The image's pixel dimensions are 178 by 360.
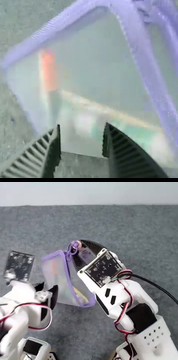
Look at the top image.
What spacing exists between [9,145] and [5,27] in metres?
0.19

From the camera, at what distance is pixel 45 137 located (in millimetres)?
120

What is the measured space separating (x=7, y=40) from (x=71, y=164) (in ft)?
0.70

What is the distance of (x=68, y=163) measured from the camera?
0.958 feet

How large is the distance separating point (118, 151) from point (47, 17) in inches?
12.67

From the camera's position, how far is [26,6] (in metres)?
0.38

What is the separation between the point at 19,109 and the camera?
0.31 m

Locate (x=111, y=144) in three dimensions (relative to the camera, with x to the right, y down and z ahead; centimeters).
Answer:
(1.2, 2.8, 11.3)

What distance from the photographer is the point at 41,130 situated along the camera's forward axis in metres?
0.30

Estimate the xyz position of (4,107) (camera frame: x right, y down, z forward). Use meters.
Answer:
(-0.118, 0.026, 0.312)

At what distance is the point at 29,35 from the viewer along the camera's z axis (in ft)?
1.19

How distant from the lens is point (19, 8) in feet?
1.25

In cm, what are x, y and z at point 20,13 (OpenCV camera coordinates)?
(-11.4, -12.6, 37.8)

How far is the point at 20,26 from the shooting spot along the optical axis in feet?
1.20

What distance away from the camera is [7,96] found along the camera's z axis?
1.044ft

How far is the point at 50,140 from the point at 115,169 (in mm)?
36
